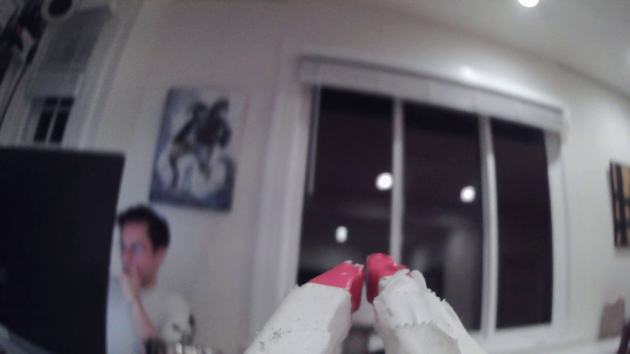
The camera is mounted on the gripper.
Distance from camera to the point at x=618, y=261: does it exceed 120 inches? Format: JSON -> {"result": false}
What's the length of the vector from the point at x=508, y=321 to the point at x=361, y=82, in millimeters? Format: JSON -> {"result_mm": 1014}
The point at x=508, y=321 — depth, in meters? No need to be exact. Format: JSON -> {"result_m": 1.27}
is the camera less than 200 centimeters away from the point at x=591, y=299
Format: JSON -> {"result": true}
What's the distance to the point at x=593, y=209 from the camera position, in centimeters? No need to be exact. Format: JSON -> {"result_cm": 138}
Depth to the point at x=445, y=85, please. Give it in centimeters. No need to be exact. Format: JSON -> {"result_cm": 140}
